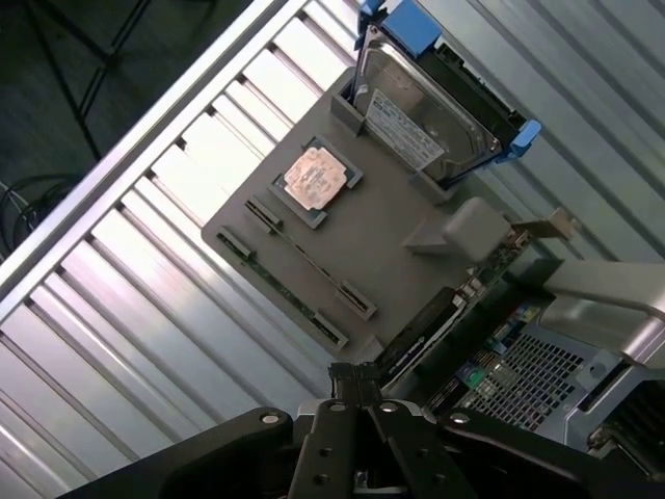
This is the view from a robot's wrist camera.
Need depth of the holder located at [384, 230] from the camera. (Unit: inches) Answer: 14.3 in
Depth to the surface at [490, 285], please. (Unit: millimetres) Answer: 291 mm
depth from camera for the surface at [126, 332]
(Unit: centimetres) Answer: 37.4 cm
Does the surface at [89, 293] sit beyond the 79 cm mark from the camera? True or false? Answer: false
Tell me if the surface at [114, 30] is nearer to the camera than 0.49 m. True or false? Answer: false
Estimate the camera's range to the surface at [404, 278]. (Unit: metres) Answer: 0.365 m
